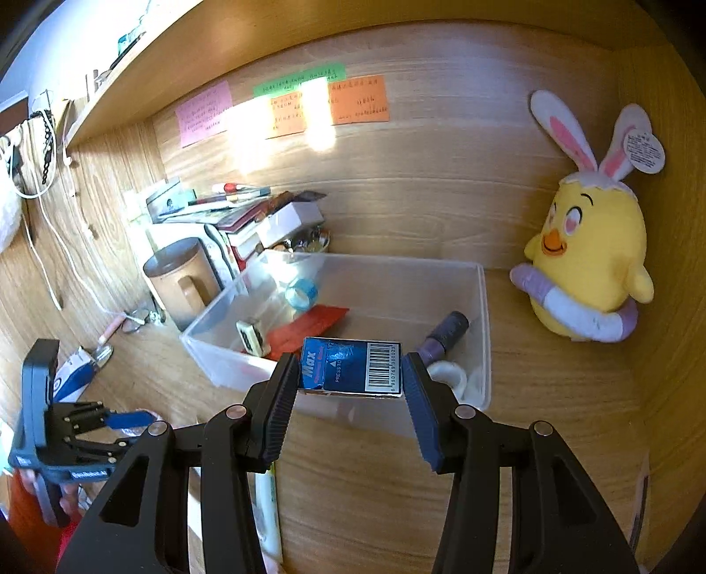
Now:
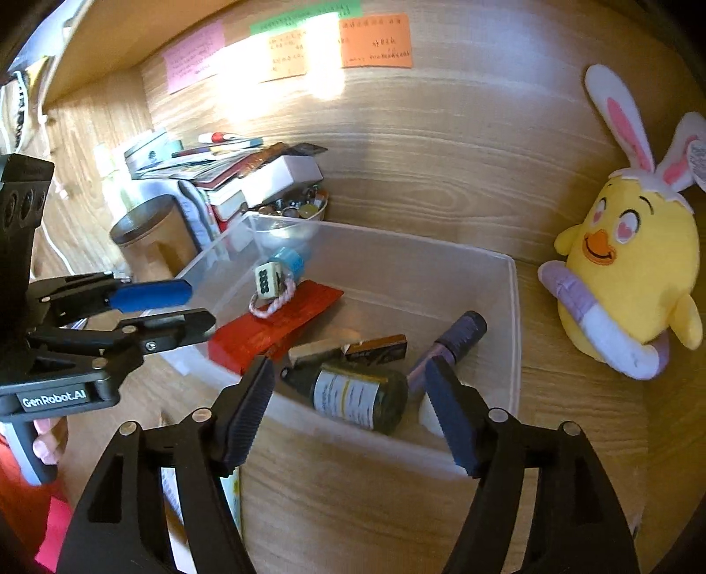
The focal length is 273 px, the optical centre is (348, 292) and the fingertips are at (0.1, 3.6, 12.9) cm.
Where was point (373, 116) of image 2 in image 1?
[361, 164]
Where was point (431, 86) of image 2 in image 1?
[406, 134]
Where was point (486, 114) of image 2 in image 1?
[452, 152]
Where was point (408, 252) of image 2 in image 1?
[398, 272]
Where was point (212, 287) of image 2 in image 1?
[238, 314]
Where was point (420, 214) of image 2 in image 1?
[407, 242]
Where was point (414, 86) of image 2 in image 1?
[393, 136]
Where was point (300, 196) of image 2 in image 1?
[306, 236]
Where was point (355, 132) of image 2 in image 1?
[348, 178]
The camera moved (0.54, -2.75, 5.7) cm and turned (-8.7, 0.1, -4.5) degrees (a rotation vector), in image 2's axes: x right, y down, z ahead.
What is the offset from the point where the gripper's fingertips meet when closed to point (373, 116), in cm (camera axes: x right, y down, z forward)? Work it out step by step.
In image 1: (361, 164)
Lens distortion: too large to triangulate
Estimated depth ≈ 25.2 cm
Right of the camera ≈ 2.7 cm
Down from the camera ≈ -19.2 cm
From the fingertips = (right, down, depth) − fingertips = (2.7, -19.2, 25.2) − (0.1, 3.6, 12.9) = (2.6, -22.8, 12.3) cm
Between the fingers? no
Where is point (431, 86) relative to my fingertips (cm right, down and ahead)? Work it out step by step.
In image 1: (406, 134)
Lens distortion: too large to triangulate
Estimated depth ≈ 20.6 cm
Right of the camera ≈ 8.4 cm
Down from the camera ≈ -20.7 cm
From the fingertips = (right, down, depth) − fingertips = (8.4, -20.7, 20.6) − (0.1, 3.6, 12.9) = (8.3, -24.3, 7.7) cm
Between the fingers? no
